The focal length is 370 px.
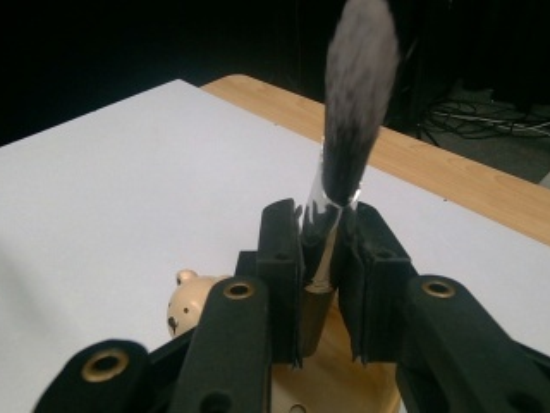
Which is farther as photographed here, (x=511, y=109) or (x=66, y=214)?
(x=511, y=109)

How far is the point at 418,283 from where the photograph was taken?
7.2 centimetres

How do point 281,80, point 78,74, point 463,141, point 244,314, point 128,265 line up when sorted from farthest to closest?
point 463,141, point 281,80, point 78,74, point 128,265, point 244,314

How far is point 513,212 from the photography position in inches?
12.42

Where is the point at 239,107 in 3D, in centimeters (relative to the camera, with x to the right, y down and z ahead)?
(-4.3, -12.1, 46.0)

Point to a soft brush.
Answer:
(349,129)

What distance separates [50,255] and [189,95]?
28.1 cm

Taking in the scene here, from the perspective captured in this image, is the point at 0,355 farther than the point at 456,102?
No

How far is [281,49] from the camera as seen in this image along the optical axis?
4.453 feet

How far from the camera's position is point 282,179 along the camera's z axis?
34.4 cm

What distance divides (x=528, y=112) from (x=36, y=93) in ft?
6.29

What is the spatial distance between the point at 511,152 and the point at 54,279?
169.0cm

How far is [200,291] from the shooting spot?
0.13 meters

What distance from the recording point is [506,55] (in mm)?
1655

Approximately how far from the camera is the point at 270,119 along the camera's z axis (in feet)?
1.54

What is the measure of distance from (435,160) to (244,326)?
14.49 inches

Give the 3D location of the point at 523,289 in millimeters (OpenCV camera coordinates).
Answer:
(162, 55, 238)

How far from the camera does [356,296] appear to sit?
3.22 inches
